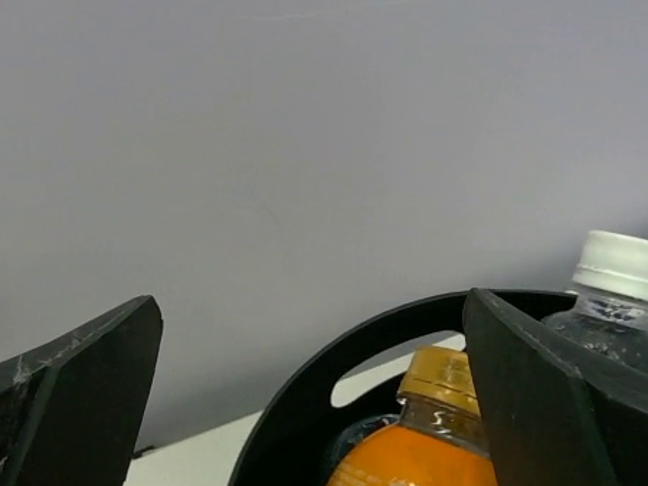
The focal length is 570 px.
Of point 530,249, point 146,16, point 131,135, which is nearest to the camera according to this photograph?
point 146,16

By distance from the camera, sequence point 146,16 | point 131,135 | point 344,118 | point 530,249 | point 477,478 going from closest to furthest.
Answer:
1. point 477,478
2. point 146,16
3. point 131,135
4. point 344,118
5. point 530,249

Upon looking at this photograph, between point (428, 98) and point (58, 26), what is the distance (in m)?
0.24

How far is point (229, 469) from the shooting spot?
46.8 cm

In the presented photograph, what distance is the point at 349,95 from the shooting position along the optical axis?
38.1cm

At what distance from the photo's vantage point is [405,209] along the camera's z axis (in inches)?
17.80

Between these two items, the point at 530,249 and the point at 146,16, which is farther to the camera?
the point at 530,249

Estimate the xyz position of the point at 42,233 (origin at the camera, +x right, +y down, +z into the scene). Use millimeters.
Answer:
(-185, -6, 374)

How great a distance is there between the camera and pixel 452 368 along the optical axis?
173 mm

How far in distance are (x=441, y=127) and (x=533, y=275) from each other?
8.29 inches

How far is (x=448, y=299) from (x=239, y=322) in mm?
266

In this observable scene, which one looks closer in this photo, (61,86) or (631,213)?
(61,86)

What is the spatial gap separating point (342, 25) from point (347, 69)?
0.096 ft

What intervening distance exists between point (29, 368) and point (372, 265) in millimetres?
392

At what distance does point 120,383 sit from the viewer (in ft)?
0.40

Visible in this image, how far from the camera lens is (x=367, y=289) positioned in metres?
0.49

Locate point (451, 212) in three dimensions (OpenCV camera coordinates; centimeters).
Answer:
(10.5, -2.6, 46.9)

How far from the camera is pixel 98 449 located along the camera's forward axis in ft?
0.37

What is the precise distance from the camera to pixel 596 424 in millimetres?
76

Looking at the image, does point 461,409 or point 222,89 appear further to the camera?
point 222,89

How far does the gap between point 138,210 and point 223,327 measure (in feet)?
0.43

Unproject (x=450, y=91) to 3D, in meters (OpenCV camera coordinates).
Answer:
(0.090, -0.108, 0.402)

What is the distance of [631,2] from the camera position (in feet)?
1.33
